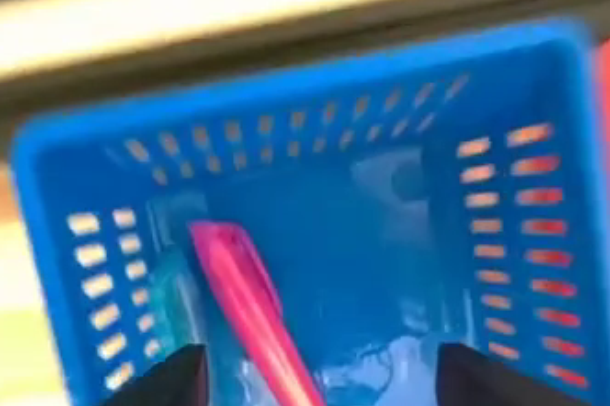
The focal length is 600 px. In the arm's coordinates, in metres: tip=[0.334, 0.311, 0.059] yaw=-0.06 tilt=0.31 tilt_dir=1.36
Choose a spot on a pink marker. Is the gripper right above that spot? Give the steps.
Pink marker: pixel (272, 355)
Where the gripper would land: (299, 329)
Gap right in the picture ≈ -0.008 m
Gap up in the picture ≈ -0.006 m
Picture right, in the arm's axes = (cos(yaw), sin(yaw)) = (cos(-0.06), sin(-0.06)) = (0.998, -0.060)
Picture up, in the arm's axes = (-sin(yaw), cos(yaw)) = (0.060, 0.998)
Move = gap right × picture right + gap up × picture up = -0.008 × (0.998, -0.060) + (-0.006) × (0.060, 0.998) = (-0.008, -0.006) m
New position = tip + move = (0.334, 0.311) + (-0.008, -0.006) = (0.326, 0.305) m
Distance to move = √((-0.008)² + (-0.006)²) = 0.010 m
Lined up (within 0.02 m)? 0.010 < 0.02, so yes
